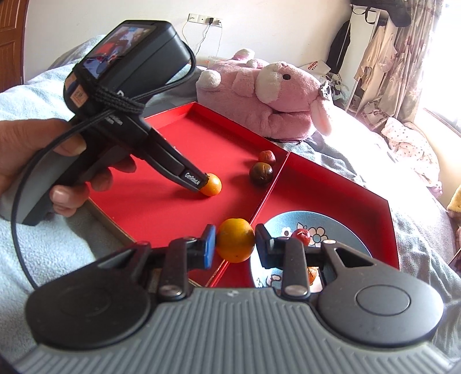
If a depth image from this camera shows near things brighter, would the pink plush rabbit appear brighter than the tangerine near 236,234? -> No
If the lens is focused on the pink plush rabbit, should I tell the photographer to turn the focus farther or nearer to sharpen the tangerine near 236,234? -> Nearer
